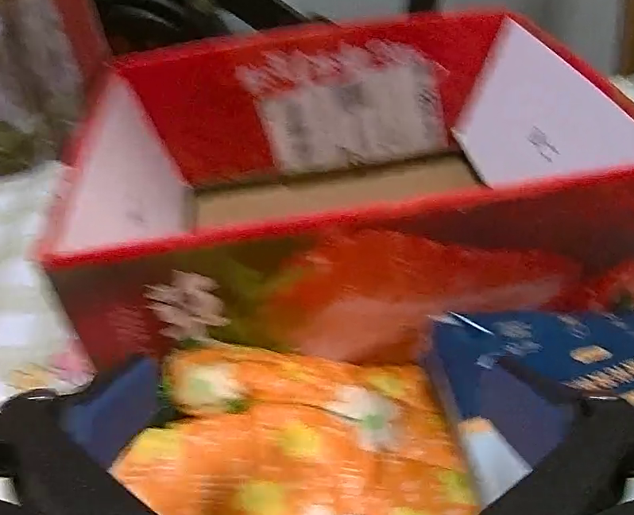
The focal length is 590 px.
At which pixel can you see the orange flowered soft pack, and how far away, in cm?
[305, 448], 21.6 cm

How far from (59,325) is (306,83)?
25.0 cm

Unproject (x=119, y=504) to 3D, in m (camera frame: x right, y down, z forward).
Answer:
(-0.025, 0.032, 0.068)

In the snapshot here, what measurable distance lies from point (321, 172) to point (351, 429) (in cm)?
27.8

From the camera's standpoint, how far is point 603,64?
0.899 m

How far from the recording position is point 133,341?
0.262 meters

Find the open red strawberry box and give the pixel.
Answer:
(353, 194)

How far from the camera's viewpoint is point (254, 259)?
0.787 feet

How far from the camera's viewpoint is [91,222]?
0.937ft

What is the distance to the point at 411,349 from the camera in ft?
0.943

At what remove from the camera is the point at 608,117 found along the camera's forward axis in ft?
1.009

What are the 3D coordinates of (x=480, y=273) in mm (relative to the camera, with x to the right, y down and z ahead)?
(73, 8, 261)

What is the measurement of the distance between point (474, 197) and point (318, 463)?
12.1 centimetres

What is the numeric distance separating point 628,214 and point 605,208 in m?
0.016

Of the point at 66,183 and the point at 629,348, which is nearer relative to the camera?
the point at 629,348

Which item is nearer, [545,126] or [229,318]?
[229,318]

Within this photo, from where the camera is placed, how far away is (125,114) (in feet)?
1.260

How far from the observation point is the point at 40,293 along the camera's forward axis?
414 mm
